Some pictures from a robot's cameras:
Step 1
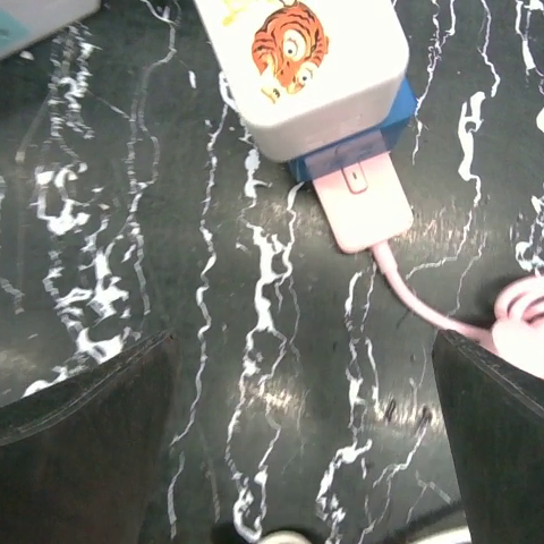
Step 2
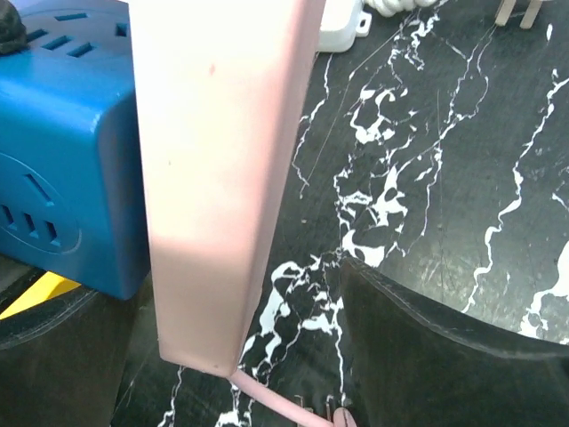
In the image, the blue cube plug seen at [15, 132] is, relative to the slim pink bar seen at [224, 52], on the left.
